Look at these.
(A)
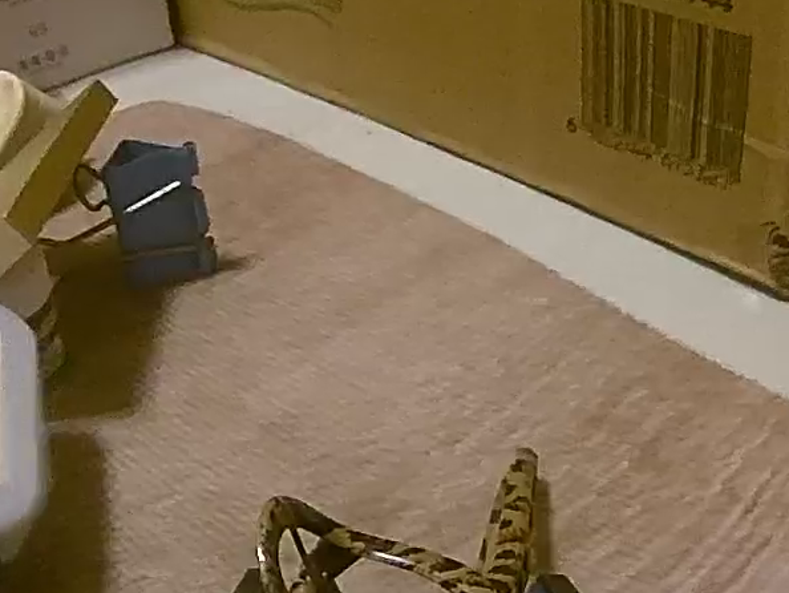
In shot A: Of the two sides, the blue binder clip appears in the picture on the left.
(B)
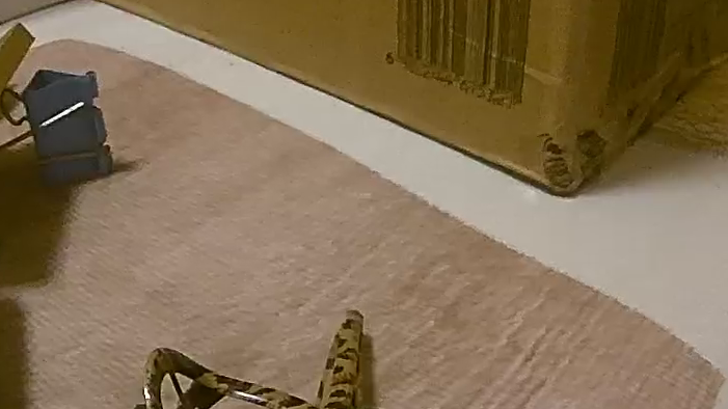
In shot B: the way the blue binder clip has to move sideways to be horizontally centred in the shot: right.
